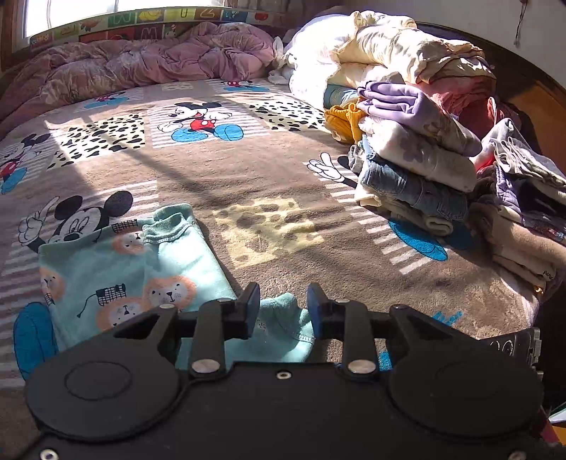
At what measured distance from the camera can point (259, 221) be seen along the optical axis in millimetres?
399

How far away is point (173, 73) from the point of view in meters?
1.01

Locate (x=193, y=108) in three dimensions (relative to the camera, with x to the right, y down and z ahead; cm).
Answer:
(-29.0, -38.1, 74.4)

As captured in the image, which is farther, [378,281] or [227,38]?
[227,38]

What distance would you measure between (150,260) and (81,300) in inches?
4.06

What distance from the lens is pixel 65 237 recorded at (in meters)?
0.30

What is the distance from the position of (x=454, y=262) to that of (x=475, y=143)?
247mm

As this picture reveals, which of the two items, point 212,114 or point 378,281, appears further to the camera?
point 212,114

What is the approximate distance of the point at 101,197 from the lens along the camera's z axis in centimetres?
37.4

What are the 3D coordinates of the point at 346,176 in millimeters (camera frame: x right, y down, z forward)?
(133, -112, 548)

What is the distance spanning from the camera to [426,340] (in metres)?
0.07

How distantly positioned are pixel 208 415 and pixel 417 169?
1.511 feet

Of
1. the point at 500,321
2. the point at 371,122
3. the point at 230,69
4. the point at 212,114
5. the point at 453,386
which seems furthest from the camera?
the point at 230,69

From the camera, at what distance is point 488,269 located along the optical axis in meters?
0.39

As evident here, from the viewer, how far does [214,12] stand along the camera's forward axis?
1.12 metres

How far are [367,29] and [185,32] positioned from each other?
107.1 cm

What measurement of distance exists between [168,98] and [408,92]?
81.3 centimetres

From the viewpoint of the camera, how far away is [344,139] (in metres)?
0.67

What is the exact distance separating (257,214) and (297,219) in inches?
2.50

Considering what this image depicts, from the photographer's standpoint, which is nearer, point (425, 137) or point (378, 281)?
point (378, 281)

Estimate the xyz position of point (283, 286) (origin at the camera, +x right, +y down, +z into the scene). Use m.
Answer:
(-0.001, 0.071, 0.316)

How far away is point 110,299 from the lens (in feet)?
0.80

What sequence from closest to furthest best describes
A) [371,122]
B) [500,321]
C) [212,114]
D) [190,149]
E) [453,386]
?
[453,386]
[500,321]
[371,122]
[190,149]
[212,114]
